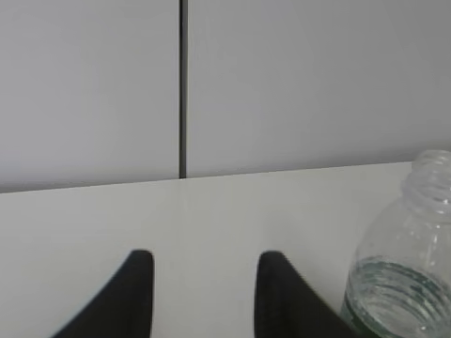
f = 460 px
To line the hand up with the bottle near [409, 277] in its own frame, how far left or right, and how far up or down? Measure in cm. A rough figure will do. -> 10 cm to the right, 7 cm down
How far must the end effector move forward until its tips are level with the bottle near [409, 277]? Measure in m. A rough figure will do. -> 0.10 m
